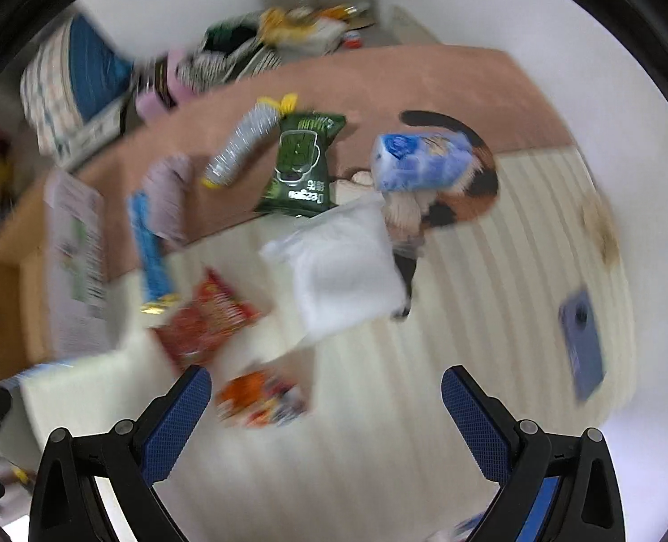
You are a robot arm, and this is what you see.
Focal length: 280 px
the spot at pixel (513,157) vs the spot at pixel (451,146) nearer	spot at pixel (451,146)
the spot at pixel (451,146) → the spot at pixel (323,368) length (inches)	10.5
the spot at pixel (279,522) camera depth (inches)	9.5
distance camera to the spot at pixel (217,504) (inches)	9.6
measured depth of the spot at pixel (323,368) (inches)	10.9
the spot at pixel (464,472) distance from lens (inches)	9.9
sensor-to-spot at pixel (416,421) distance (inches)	10.5
